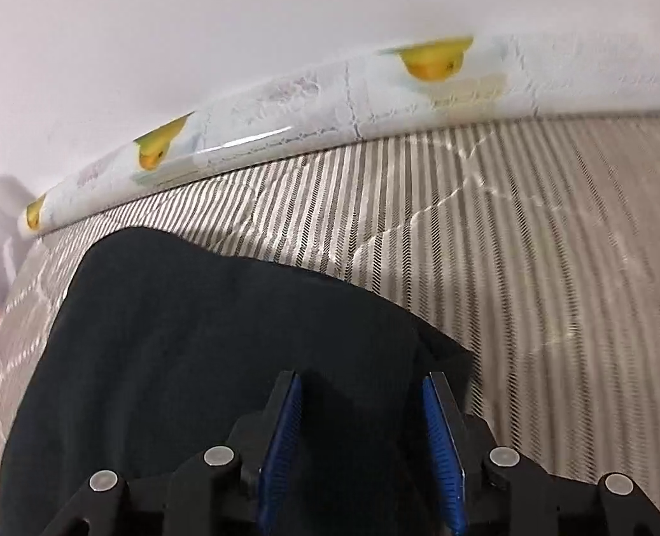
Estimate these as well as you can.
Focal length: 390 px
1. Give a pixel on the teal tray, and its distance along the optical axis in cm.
I can't see the teal tray here.
2. the depth at the garment at x=201, y=359? In cm, please.
I'd say 15.7 centimetres.
